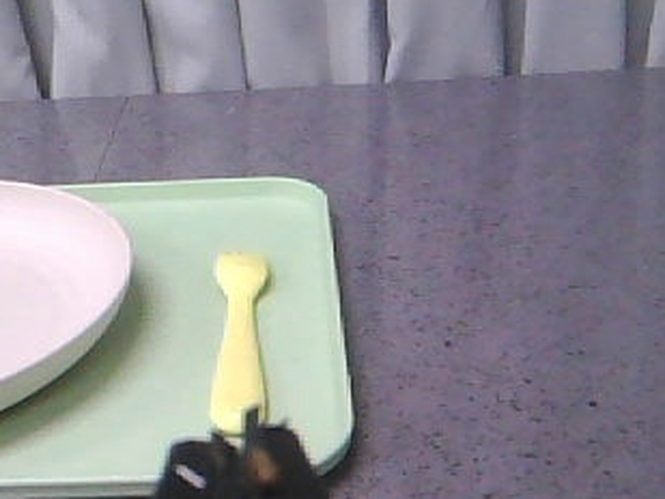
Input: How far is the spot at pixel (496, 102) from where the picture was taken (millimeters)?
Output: The depth is 749 mm.
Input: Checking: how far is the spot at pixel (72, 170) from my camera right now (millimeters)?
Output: I'd say 656 mm.
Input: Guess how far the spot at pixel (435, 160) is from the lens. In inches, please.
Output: I'd estimate 26 in.
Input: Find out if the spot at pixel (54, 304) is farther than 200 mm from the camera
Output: Yes
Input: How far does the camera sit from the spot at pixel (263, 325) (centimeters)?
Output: I'd say 48 cm.
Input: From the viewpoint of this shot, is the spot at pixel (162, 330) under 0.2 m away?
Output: No
